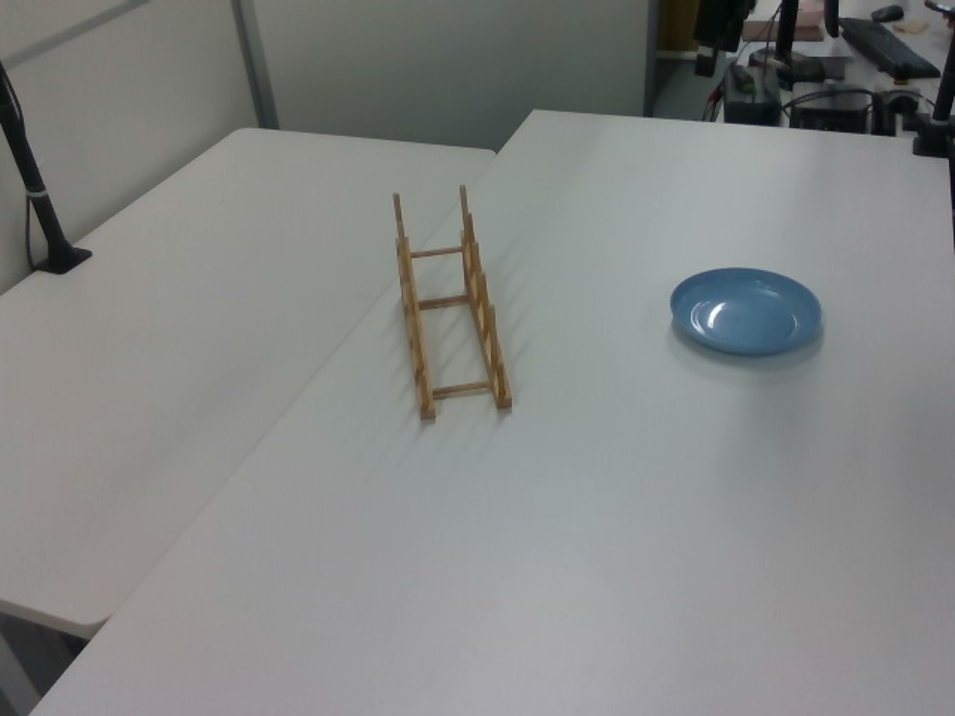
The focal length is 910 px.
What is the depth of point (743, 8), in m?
1.057
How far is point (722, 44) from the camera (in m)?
1.105
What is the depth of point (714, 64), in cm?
103.0
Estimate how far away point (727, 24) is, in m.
1.006
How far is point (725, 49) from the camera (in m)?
1.107
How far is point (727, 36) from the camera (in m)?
1.097
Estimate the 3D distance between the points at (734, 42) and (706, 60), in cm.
10.0
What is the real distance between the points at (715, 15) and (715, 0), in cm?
1.5
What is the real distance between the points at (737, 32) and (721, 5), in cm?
12.9
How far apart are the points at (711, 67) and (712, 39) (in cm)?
4.7
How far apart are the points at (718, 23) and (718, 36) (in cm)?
2.7
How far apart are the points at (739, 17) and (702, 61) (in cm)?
10.4
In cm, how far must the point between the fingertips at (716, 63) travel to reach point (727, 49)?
4.3
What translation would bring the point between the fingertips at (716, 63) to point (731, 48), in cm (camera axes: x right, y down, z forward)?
2.5, -2.6, 2.5
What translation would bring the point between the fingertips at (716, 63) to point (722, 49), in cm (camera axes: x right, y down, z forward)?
1.6, -2.6, 3.1
